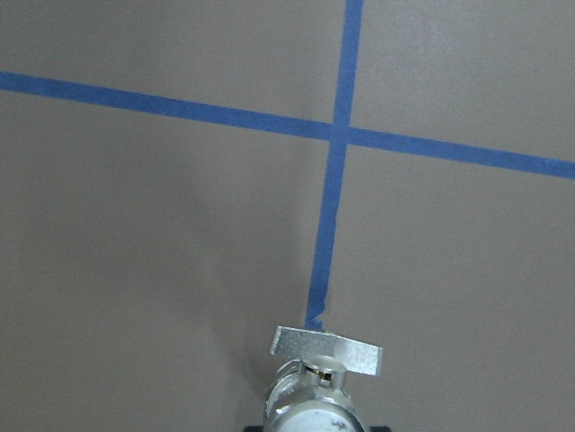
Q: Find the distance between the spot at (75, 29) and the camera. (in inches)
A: 9.3
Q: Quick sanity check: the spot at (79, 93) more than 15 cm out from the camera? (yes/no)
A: yes
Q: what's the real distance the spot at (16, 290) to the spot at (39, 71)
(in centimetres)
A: 11.9
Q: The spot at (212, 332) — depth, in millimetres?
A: 234
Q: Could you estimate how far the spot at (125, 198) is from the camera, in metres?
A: 0.234
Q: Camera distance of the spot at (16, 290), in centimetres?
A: 22.8
